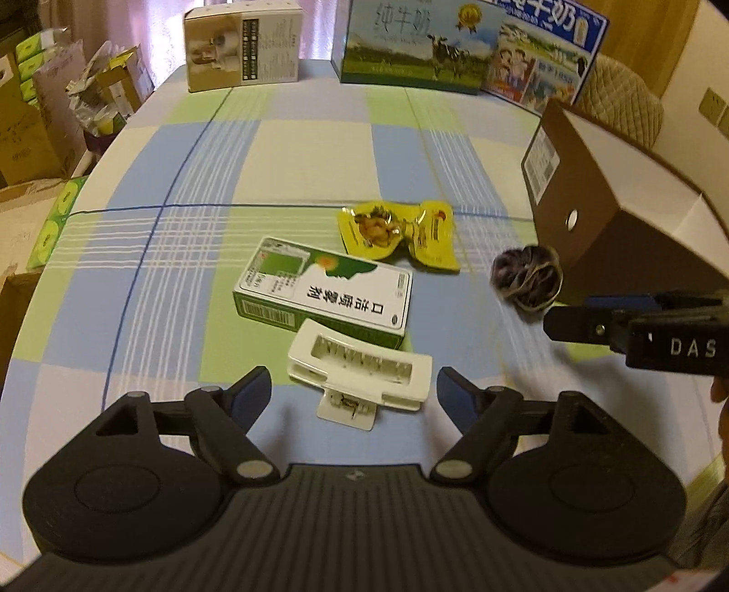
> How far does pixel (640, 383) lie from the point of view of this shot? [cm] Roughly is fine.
24 centimeters
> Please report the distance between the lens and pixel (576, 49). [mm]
416 millimeters
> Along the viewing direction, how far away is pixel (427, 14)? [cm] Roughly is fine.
40 centimeters
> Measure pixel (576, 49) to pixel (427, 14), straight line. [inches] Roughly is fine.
12 inches
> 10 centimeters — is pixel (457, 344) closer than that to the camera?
No
